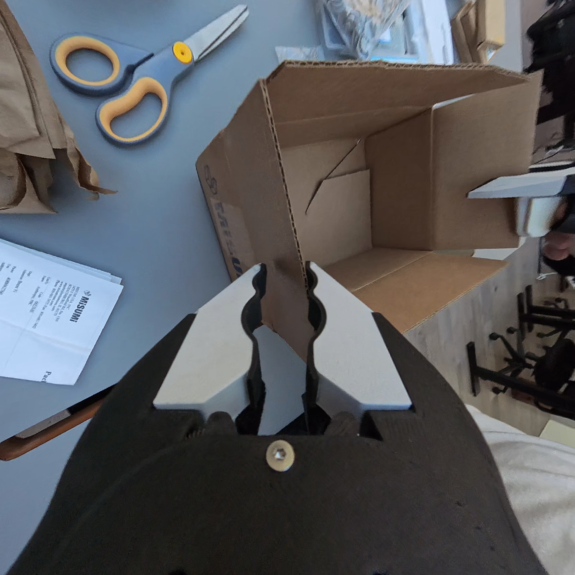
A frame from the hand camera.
The spot at [536, 139] and the spot at [120, 37] differ in depth, and the closer of them is the spot at [120, 37].
The spot at [296, 33] is at a depth of 29.5 cm.
Relative to the camera, the spot at [155, 12] sits at a depth of 22.7 cm.
The scene depth at the spot at [185, 241] is 26.2 cm.
In this image, the depth of the spot at [539, 536] is roughly 19.3 cm.
Along the camera's viewing axis, the spot at [230, 251] is 23.5 cm out.
